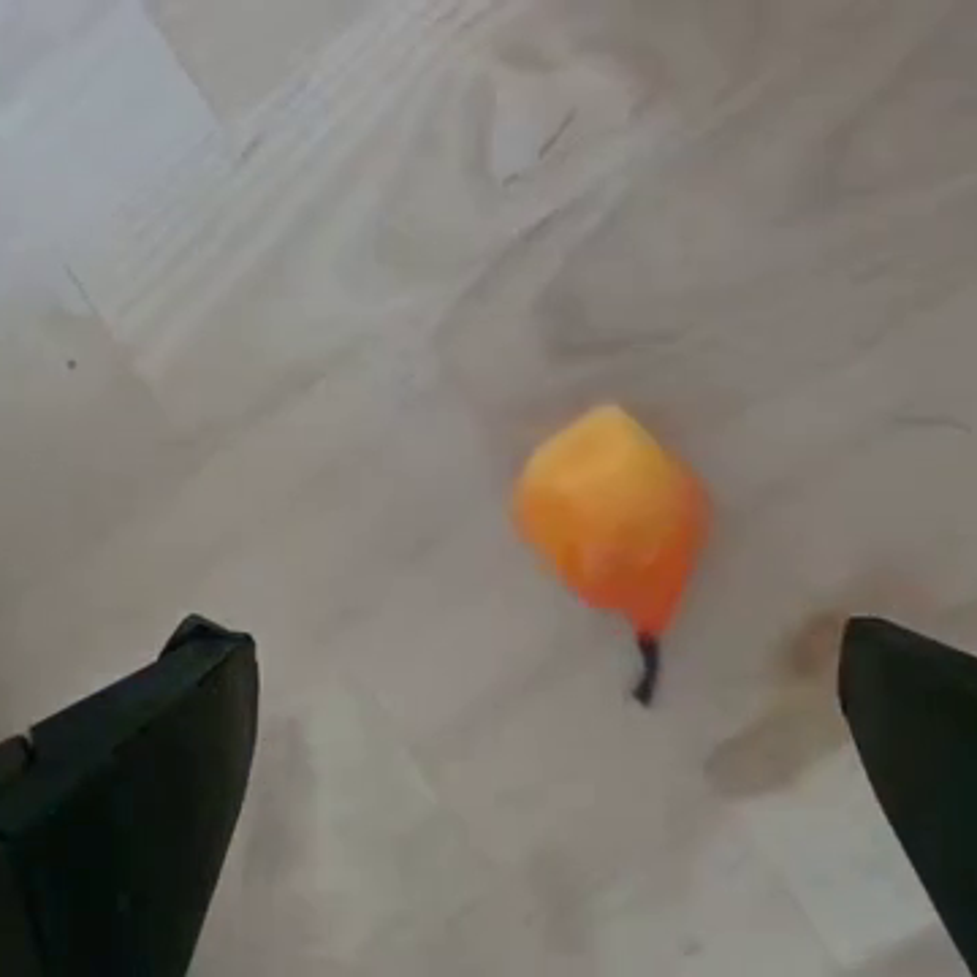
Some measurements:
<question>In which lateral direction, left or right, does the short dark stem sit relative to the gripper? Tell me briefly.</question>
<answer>Right, that's it.</answer>
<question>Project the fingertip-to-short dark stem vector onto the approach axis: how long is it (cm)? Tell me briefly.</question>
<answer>4.4 centimetres ahead.</answer>
